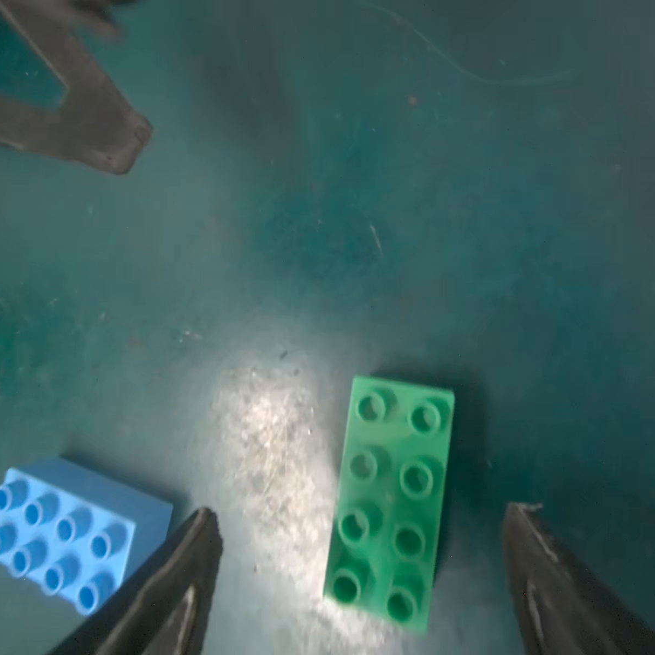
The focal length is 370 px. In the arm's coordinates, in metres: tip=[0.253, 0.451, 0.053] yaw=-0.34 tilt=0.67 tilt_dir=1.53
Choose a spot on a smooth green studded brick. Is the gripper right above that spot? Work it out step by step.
Smooth green studded brick: pixel (391, 511)
Going straight down, the gripper lands at: (374, 516)
Gap right in the picture ≈ 0.005 m
Gap up in the picture ≈ 0.002 m
Picture right, in the arm's axes = (cos(yaw), sin(yaw)) = (cos(-0.34), sin(-0.34)) = (0.943, -0.333)
Picture up, in the arm's axes = (-sin(yaw), cos(yaw)) = (0.333, 0.943)
Move = gap right · picture right + gap up · picture up = 0.005 · (0.943, -0.333) + 0.002 · (0.333, 0.943) = (0.005, 0.000) m
New position = tip + move = (0.253, 0.451) + (0.005, 0.000) = (0.258, 0.451) m
Length of the move = √(0.005² + 0.000²) = 0.005 m
Lined up (within 0.02 m)? 0.005 < 0.02, so yes
